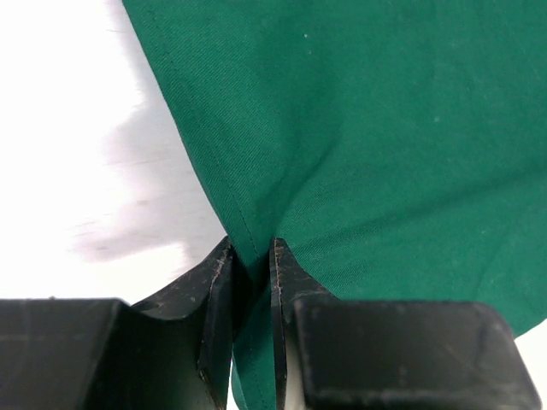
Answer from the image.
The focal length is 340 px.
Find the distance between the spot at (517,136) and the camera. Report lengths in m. 0.209
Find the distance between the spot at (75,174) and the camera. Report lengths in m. 0.177
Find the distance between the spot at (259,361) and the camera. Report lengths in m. 0.147
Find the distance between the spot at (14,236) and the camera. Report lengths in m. 0.172
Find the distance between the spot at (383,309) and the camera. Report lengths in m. 0.034
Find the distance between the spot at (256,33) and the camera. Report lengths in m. 0.143
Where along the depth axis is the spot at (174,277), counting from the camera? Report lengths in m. 0.205
